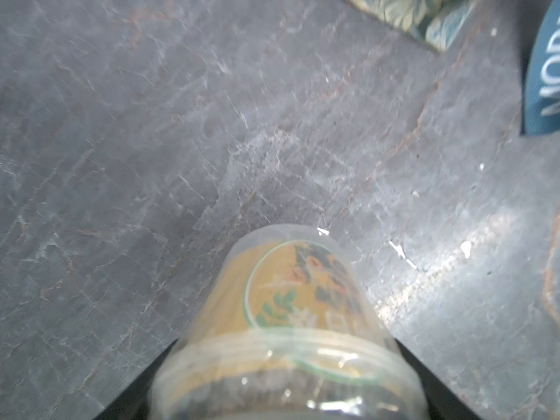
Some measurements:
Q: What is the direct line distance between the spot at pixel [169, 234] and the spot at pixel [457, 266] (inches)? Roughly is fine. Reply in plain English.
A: I'd say 8in.
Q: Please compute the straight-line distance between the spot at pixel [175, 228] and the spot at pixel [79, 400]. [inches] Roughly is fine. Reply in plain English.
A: Straight line: 6in.
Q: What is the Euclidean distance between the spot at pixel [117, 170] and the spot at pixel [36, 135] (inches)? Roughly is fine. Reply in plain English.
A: Estimated: 3in.
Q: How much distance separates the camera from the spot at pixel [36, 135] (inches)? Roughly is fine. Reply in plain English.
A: Somewhere near 8in.
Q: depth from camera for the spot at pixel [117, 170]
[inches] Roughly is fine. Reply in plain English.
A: Maybe 7in.
